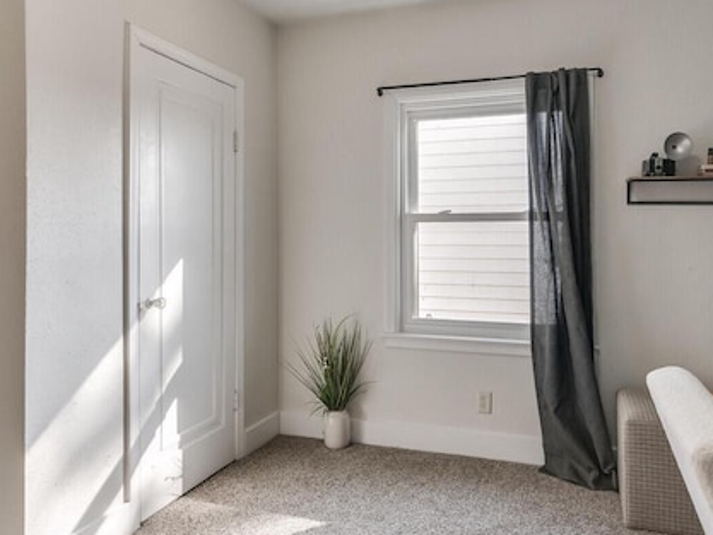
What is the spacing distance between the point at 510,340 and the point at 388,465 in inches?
36.4

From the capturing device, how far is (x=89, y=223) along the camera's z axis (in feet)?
7.15

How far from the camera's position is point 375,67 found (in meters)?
3.18

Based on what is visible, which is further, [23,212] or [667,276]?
[667,276]

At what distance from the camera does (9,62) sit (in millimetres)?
1953

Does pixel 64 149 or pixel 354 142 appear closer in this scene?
pixel 64 149

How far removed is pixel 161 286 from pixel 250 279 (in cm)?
72

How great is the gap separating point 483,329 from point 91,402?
1.92 metres

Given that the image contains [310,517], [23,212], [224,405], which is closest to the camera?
[23,212]

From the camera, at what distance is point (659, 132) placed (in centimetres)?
263

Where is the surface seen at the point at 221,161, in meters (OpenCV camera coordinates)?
(-0.69, -0.55, 2.92)

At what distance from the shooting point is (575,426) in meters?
2.73

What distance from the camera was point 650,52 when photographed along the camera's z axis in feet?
8.61

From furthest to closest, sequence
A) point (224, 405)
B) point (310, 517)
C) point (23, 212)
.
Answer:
point (224, 405), point (310, 517), point (23, 212)

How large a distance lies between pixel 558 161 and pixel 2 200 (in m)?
2.35

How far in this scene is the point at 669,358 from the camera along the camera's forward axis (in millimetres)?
2680

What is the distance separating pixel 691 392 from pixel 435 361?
6.60 feet

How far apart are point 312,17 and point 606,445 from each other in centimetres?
283

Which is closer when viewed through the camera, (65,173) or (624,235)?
(65,173)

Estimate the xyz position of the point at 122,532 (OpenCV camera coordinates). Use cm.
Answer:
(-93, 106, 237)

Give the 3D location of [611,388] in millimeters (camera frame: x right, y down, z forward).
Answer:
(1295, 614, 2775)

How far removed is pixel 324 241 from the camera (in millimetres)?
3365

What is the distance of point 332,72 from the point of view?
3.29 metres
